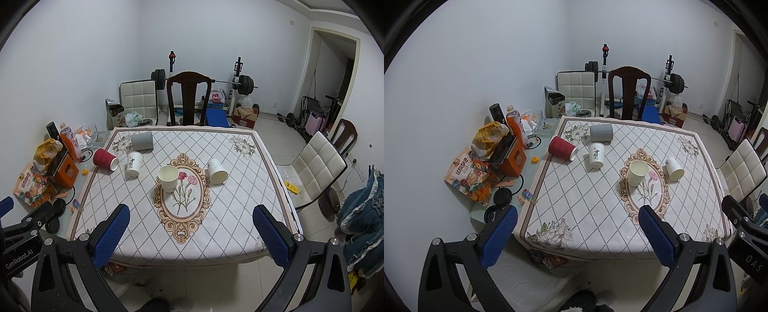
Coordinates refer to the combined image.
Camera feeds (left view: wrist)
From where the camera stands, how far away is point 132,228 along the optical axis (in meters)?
0.444

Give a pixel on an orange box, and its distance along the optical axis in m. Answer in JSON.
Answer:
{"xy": [64, 173], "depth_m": 0.481}

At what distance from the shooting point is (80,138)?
68.8 centimetres

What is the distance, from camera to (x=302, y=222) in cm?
109.0

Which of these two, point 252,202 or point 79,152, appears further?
point 79,152

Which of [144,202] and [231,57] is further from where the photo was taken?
[231,57]

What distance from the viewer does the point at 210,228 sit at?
0.465 m

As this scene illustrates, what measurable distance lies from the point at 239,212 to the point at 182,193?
228 mm

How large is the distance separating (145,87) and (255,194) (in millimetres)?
1403

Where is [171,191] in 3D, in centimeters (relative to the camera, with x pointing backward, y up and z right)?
(-55.2, -10.7, -7.3)

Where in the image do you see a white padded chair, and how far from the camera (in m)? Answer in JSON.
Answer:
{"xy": [317, 165], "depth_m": 0.830}

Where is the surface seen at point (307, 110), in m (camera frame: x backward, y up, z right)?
(-2.165, 1.060, 2.356)

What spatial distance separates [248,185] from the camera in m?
0.594

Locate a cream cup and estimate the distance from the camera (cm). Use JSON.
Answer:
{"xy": [169, 179], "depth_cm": 50.0}

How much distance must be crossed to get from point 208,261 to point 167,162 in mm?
452

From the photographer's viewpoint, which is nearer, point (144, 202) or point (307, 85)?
point (144, 202)

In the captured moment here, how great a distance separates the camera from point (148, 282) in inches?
30.42

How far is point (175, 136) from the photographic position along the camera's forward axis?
0.798 meters

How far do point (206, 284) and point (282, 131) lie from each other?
2659 millimetres

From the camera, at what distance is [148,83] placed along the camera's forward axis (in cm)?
131.3

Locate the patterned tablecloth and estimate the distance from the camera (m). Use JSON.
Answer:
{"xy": [216, 216], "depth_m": 0.496}

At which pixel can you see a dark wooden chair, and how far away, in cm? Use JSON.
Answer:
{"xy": [188, 96], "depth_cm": 132.1}

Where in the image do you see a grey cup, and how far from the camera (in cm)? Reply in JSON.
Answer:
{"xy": [142, 141], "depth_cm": 66.3}
